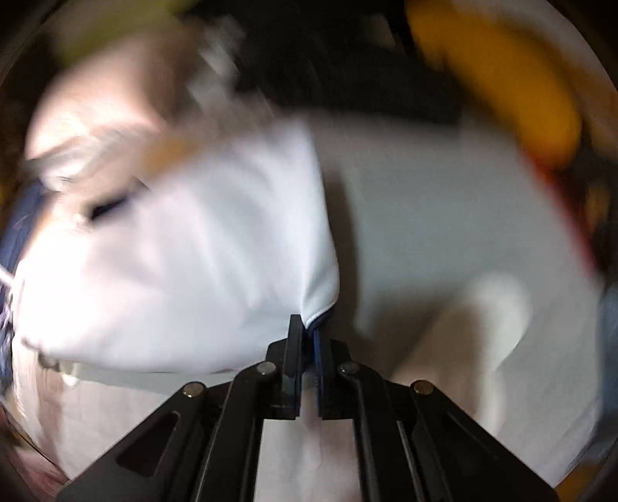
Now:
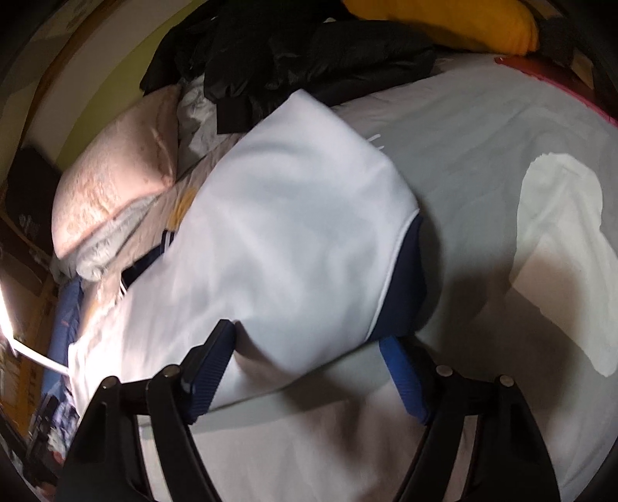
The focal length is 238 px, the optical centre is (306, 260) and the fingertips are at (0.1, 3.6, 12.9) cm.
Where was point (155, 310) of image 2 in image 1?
[115, 262]
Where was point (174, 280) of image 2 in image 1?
[138, 245]
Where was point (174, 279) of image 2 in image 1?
[138, 244]
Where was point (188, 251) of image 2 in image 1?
[153, 224]
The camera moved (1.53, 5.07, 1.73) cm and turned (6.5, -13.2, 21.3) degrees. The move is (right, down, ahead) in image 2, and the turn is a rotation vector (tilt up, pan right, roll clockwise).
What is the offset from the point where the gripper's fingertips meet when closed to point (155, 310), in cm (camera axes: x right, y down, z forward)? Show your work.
In image 1: (115, 262)
Lens distortion: too large to triangulate
Estimated depth ≈ 19.4 cm
Right of the camera ≈ -14.7 cm
Down from the camera ≈ 4.8 cm
From the fingertips = (right, down, depth) − fingertips = (-14.7, 4.8, 19.4) − (0.1, 3.6, 12.9) = (-14.8, 1.2, 6.5) cm
Between the fingers? no
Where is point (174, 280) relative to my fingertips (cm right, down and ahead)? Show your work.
In image 1: (138, 245)
Lens distortion: too large to triangulate
Estimated depth ≈ 19.7 cm
Right of the camera ≈ -12.4 cm
Down from the camera ≈ 1.9 cm
From the fingertips = (right, down, depth) − fingertips = (-12.4, 1.9, 19.7) − (0.1, 3.6, 12.9) = (-12.5, -1.7, 6.8) cm
Between the fingers? no
